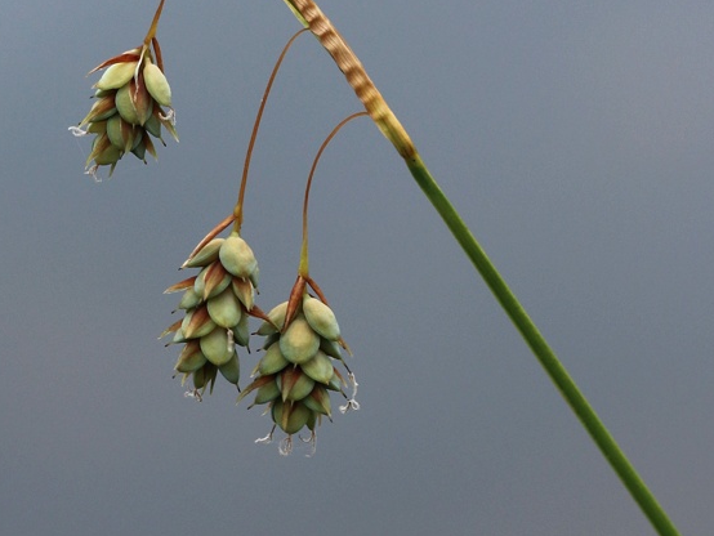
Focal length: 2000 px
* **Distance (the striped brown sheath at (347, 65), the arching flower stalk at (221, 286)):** 1.8 centimetres
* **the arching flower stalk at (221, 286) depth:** 12.7 centimetres
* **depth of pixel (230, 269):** 12.7 centimetres
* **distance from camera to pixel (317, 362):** 12.6 centimetres
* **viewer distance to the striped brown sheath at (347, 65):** 11.8 centimetres
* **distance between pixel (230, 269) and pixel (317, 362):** 0.8 centimetres
